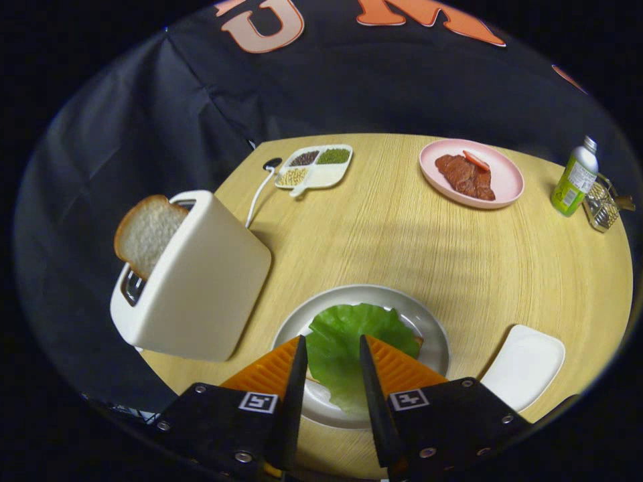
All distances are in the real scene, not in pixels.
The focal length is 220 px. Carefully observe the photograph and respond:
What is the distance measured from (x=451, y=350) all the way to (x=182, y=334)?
302 mm

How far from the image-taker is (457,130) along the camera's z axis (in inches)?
16.82

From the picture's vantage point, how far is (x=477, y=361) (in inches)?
6.55

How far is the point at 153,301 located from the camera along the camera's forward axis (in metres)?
0.15

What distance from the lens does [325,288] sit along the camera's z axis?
0.29 m

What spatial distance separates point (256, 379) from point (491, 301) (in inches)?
10.64

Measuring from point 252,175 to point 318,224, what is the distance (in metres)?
0.30

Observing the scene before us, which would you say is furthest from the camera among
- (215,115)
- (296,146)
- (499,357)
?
(215,115)

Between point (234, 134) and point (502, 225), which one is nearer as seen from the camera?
point (502, 225)

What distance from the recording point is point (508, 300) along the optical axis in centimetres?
19.2

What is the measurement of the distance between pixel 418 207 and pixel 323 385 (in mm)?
315

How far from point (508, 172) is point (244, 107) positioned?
3.092 ft

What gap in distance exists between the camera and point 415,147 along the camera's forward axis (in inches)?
16.60

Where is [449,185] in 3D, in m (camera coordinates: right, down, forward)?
(0.217, -0.111, 0.320)

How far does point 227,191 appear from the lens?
531mm

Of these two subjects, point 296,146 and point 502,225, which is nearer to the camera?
point 502,225

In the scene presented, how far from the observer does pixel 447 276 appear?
0.799 feet

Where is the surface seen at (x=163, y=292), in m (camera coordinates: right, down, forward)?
(-0.150, 0.053, 0.163)

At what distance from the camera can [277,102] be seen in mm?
665

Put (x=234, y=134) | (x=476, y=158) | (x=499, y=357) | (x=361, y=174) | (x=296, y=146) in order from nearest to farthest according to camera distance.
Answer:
(x=499, y=357), (x=476, y=158), (x=361, y=174), (x=296, y=146), (x=234, y=134)

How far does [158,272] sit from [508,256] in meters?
0.42

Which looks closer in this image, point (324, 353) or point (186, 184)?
point (324, 353)

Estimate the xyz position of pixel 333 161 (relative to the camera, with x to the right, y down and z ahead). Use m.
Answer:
(0.025, -0.196, 0.440)
